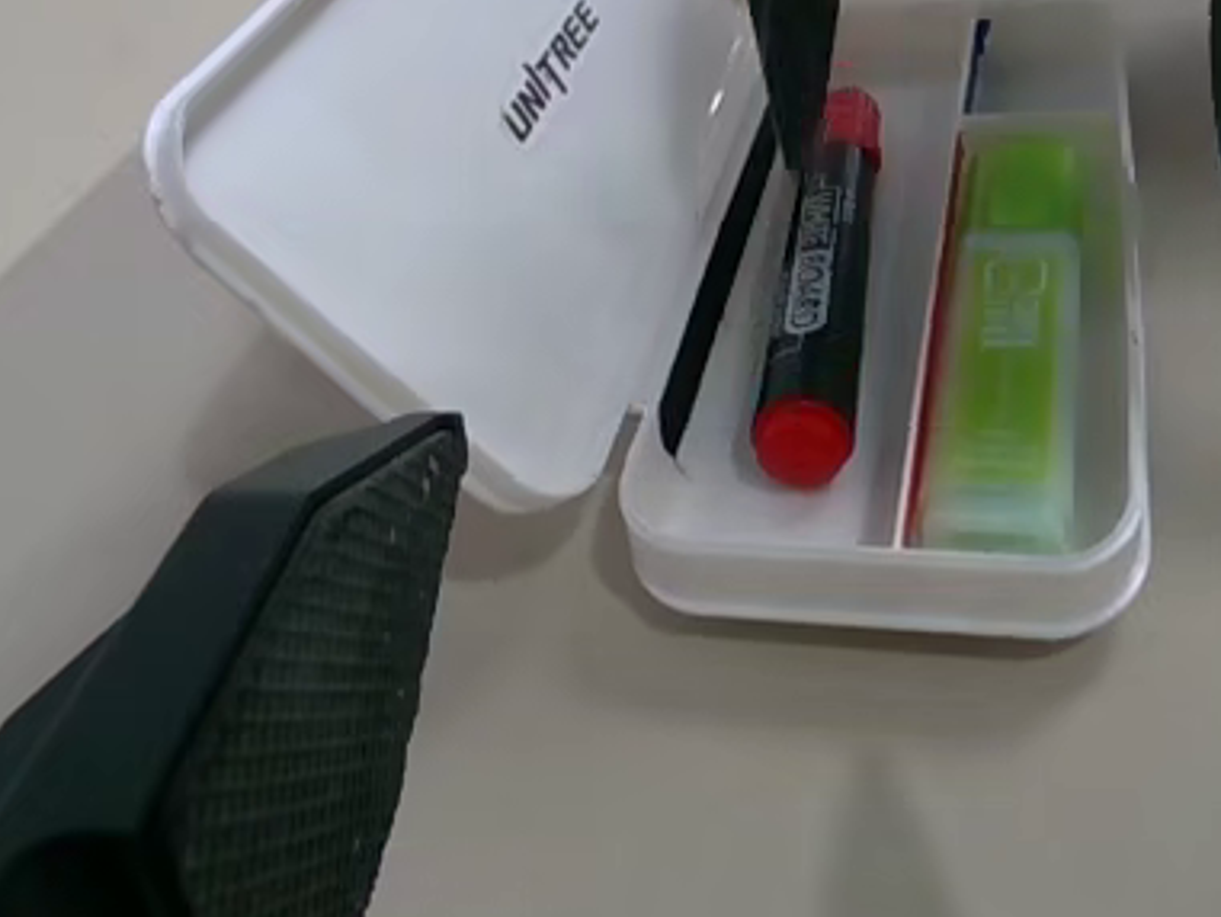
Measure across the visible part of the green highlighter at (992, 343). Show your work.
Actual size ≈ 2.3 cm
Opposite edges: (944, 342), (1079, 347)
Apparent size = √((1079 - 944)² + (347 - 342)²) = 135 px
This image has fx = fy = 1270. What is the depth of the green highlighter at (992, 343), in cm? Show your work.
Depth = focal length · actual size / apparent size = 1270 · 2.3 / 135 = 21.6 cm
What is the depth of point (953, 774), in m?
0.175
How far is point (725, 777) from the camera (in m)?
0.178
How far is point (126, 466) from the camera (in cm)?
24.3
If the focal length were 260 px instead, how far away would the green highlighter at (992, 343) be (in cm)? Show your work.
Depth = focal length · actual size / apparent size = 260 · 2.3 / 135 = 4.4 cm
